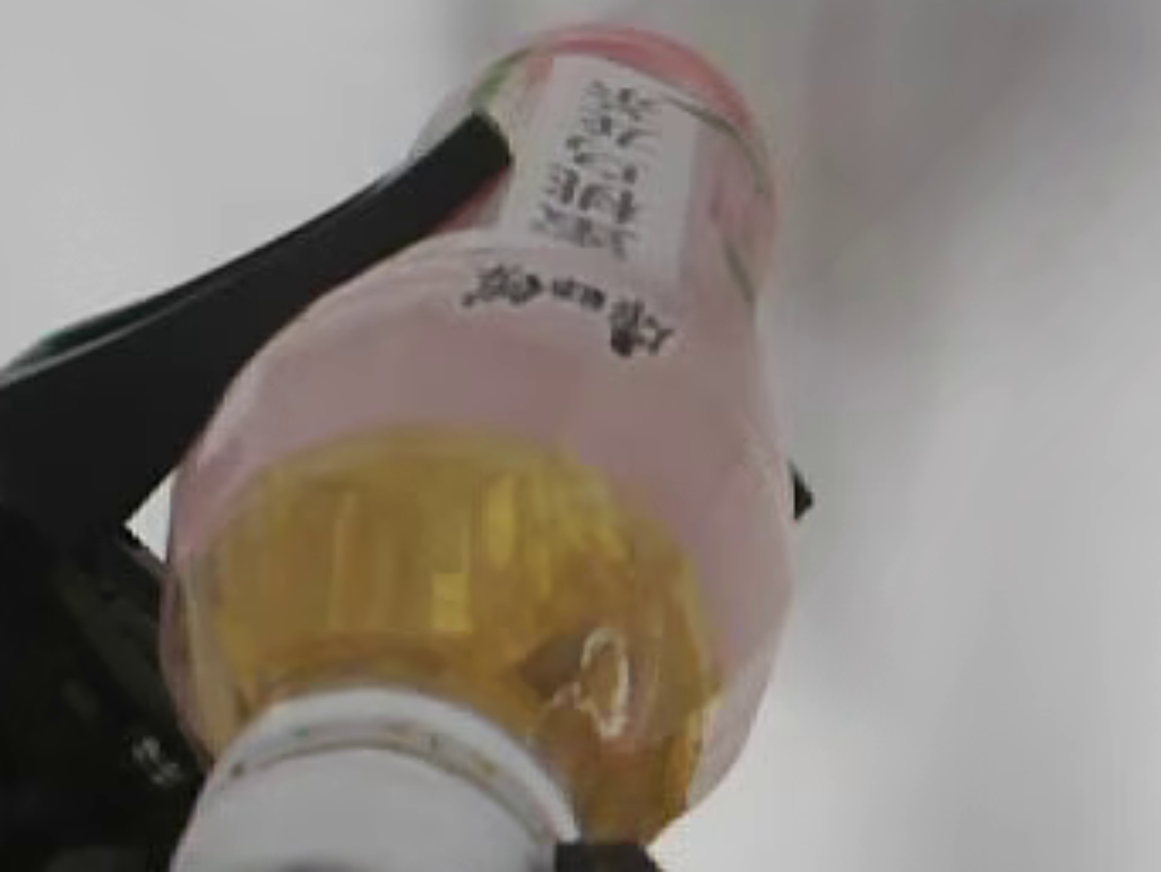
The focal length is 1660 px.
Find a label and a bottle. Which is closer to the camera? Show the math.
Label: pixel (609, 137), depth ≈ 22.8 cm
Bottle: pixel (487, 497), depth ≈ 13.9 cm
Depths: 13.9 < 22.8
Closer: bottle
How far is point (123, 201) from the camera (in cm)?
40.9
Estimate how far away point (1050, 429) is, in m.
0.293
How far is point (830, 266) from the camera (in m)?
0.308
